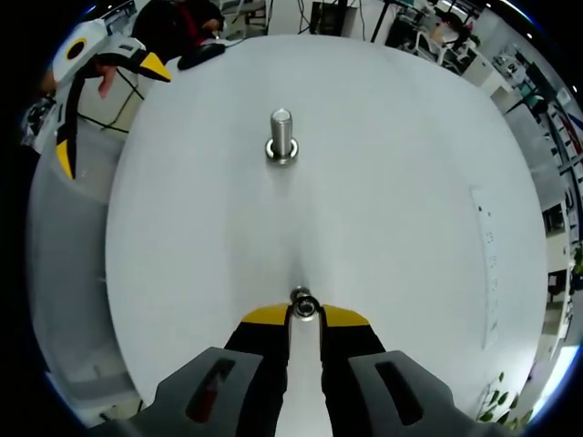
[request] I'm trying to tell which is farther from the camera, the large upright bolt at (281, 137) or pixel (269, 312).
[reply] The large upright bolt at (281, 137)
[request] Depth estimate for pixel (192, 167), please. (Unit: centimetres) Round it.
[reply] 20 centimetres
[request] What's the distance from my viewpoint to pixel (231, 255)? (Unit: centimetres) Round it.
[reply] 18 centimetres
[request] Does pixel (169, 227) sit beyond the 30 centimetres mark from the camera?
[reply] No
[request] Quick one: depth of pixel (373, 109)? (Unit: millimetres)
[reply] 239 millimetres
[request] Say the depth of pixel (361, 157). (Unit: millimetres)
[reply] 215 millimetres
